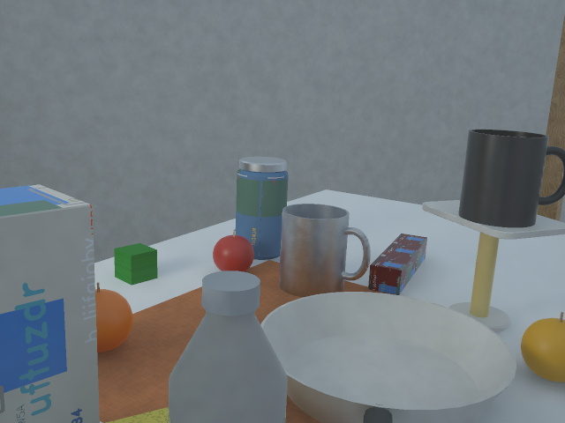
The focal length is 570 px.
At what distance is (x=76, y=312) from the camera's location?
0.304m

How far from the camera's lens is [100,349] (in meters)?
0.570

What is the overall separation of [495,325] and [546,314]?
0.355 ft

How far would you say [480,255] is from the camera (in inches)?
27.09

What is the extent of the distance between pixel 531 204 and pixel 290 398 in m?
0.334

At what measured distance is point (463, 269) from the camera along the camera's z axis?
904 millimetres

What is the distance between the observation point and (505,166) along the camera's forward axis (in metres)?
0.606

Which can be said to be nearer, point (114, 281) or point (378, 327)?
point (378, 327)

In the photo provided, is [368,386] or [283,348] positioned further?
[283,348]

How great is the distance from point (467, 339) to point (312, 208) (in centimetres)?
30.1

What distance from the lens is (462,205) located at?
0.654 m

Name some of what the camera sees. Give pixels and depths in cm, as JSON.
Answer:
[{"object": "pan", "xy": [387, 359], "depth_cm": 59.5}, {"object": "box", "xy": [397, 263], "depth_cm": 79.7}, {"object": "bottle", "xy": [229, 360], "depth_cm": 28.4}, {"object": "jar", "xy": [261, 204], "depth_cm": 87.4}]

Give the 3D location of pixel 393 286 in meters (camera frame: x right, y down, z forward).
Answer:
(0.152, 0.103, 0.782)

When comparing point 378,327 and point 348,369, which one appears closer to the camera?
point 348,369

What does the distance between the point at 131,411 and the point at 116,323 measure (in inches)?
4.12

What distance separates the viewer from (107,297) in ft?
1.891

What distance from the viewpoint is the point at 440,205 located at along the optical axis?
0.711 meters

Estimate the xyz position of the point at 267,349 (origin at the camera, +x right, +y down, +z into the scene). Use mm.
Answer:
(-8, 72, 299)
